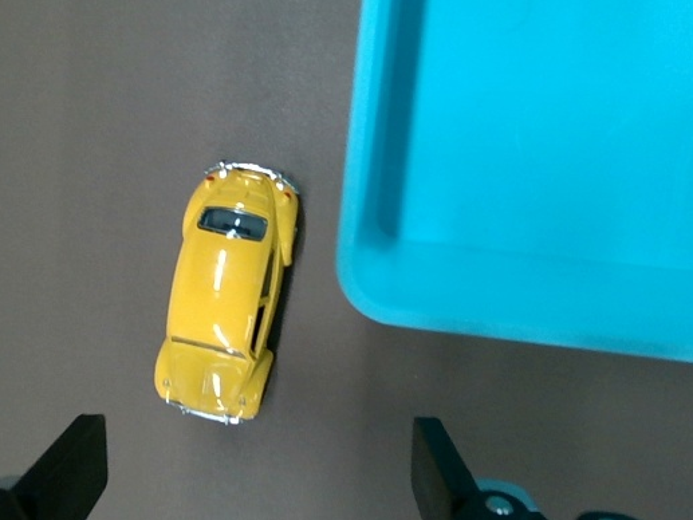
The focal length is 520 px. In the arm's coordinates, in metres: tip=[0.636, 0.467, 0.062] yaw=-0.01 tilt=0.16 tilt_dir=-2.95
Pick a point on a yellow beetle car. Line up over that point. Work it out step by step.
Yellow beetle car: pixel (213, 365)
Going straight down, the gripper lands at: (292, 358)
Gap right in the picture ≈ -0.026 m
Gap up in the picture ≈ 0.007 m
Picture right, in the arm's axes = (cos(yaw), sin(yaw)) = (cos(-0.01), sin(-0.01)) = (1.000, -0.010)
Picture up, in the arm's axes = (-sin(yaw), cos(yaw)) = (0.010, 1.000)
Move = gap right * picture right + gap up * picture up = -0.026 * (1.000, -0.010) + 0.007 * (0.010, 1.000) = (-0.026, 0.007) m
Goal = tip + move = (0.636, 0.467) + (-0.026, 0.007) = (0.610, 0.474) m
Distance to move = sqrt((-0.026)^2 + 0.007^2) = 0.027 m
Already lined up (within 0.02 m)? 0.027 >= 0.02, so no
